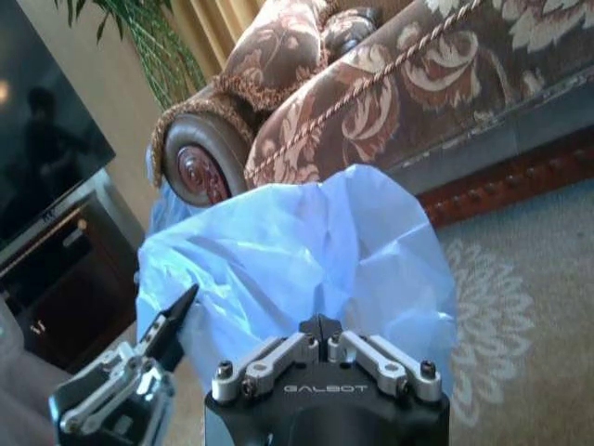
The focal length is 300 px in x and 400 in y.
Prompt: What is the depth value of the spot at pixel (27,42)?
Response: 1.69 m

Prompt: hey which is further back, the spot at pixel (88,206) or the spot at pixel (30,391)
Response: the spot at pixel (88,206)

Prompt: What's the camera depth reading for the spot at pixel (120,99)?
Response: 2.04 m

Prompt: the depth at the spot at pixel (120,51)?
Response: 1.96 m

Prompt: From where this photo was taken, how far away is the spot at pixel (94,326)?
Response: 1.89 m

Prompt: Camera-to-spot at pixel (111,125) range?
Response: 2.05 m

